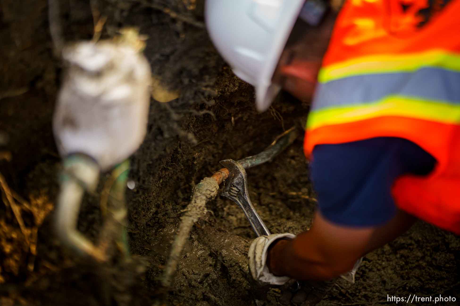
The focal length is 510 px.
The wrench handle or the spot at pixel (17, 48): which one is nearer the camera? Answer: spot at pixel (17, 48)
If you measured straight from the wrench handle at pixel (253, 217) to the muddy pipe at pixel (210, 194) with a ruler, what would you get? Answer in m. No need to be exact. Answer: 0.12
Which has the larger depth value, the muddy pipe at pixel (210, 194) or the spot at pixel (12, 170)? Answer: muddy pipe at pixel (210, 194)
The spot at pixel (399, 78) is how far from the camera? Answer in m. No need to be exact. Answer: 0.69
how far is it the spot at pixel (399, 78) to the spot at pixel (17, 48)
Answer in m. No need to be exact. Answer: 0.57
How far is the spot at pixel (394, 79) away from the spot at pixel (12, 170)? Answer in m. No need to be exact. Answer: 0.61
I need to know if the spot at pixel (394, 79) is closer than 1.6 m to the camera. Return a boolean. Answer: true
